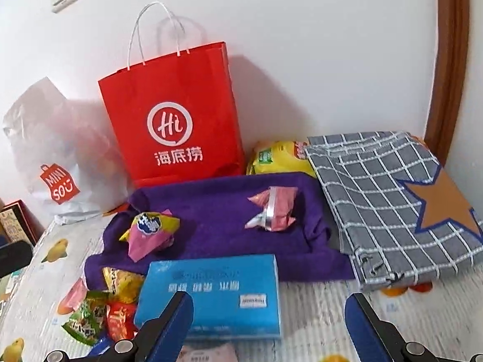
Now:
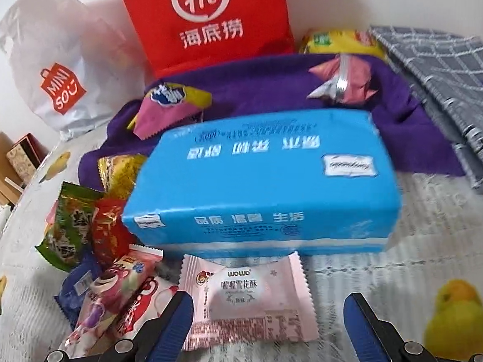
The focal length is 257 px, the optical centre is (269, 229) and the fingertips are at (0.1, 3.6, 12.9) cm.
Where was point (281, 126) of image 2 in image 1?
[219, 273]
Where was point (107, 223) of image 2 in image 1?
[119, 319]
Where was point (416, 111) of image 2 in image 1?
[318, 238]
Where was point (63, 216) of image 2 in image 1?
[87, 311]
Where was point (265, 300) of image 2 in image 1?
out of view
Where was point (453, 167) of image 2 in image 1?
[346, 273]
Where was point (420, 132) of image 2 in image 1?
[316, 258]
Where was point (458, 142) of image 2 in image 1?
[352, 254]
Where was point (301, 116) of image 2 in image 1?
[232, 262]
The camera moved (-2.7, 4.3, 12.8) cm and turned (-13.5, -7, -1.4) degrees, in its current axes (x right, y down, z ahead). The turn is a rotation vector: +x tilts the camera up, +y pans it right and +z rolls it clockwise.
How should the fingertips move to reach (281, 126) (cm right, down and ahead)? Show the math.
Match in image 1: (219, 273)
Lens distortion: too large to triangulate
Depth: about 14.7 cm
Right of the camera: about 0.7 cm
Down from the camera: about -6.3 cm
Offset = (right, down, depth) - fingertips = (0.7, -6.3, 14.7) - (0.1, 3.6, 12.9) = (0.6, -9.9, 1.8) cm
Between the fingers? no
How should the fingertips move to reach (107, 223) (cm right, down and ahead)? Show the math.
Match in image 1: (119, 319)
Lens distortion: too large to triangulate
Depth: about 16.4 cm
Right of the camera: about -12.1 cm
Down from the camera: about -0.4 cm
Offset = (right, down, depth) - fingertips = (-12.1, -0.4, 16.4) - (0.1, 3.6, 12.9) = (-12.2, -4.0, 3.5) cm
Between the fingers? no
